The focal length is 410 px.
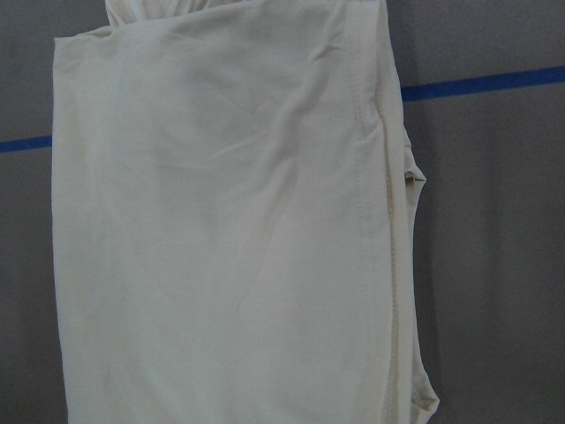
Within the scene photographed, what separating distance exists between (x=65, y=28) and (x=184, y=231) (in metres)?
0.213

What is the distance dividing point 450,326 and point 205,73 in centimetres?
25.8

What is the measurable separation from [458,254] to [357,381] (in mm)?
113

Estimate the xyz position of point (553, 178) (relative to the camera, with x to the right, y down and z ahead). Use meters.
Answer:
(0.170, -0.020, 0.256)

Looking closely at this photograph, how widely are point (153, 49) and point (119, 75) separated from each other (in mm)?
37

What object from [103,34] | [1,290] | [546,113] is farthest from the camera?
[1,290]

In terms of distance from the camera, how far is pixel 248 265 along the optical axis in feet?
1.002

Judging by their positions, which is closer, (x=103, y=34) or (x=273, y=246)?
(x=273, y=246)

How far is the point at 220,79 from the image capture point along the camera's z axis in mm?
316

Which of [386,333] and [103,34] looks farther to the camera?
[103,34]

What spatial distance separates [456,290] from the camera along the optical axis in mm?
274

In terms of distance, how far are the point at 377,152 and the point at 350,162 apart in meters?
0.020

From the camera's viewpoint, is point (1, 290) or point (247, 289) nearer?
point (247, 289)

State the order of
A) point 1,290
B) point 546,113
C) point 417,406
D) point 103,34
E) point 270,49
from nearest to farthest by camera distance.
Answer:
point 546,113
point 417,406
point 270,49
point 103,34
point 1,290

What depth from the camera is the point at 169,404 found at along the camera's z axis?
12.87 inches

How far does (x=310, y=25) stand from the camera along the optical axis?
29.5 centimetres

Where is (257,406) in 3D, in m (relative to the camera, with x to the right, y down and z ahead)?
(-0.020, 0.148, 0.309)

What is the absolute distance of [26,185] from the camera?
36.9cm

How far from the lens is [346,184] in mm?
290

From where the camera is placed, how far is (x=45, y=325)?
0.366m

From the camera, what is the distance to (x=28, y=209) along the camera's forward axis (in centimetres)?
36.8

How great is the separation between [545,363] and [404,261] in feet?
0.352

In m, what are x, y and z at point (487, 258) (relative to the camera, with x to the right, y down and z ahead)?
(0.134, 0.031, 0.268)
